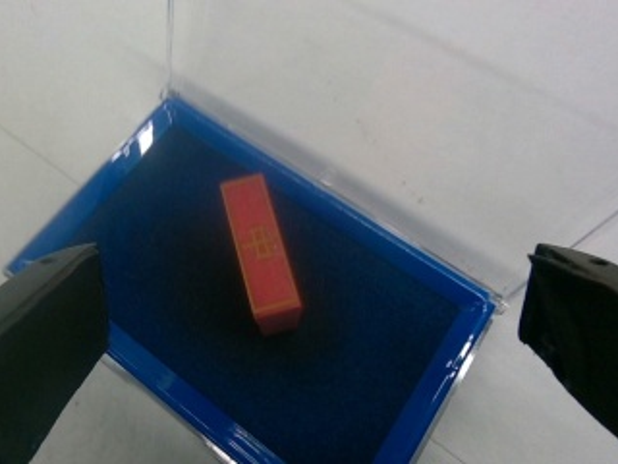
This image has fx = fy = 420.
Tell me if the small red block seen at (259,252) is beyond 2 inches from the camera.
Yes
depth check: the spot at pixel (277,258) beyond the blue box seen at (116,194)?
No
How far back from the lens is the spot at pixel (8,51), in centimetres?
Roughly 17.5 centimetres
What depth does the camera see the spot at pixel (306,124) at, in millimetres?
Roughly 171 millimetres
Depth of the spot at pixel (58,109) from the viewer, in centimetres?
Roughly 16.7 centimetres
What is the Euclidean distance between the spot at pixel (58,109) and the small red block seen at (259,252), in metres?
Roughly 0.133 metres
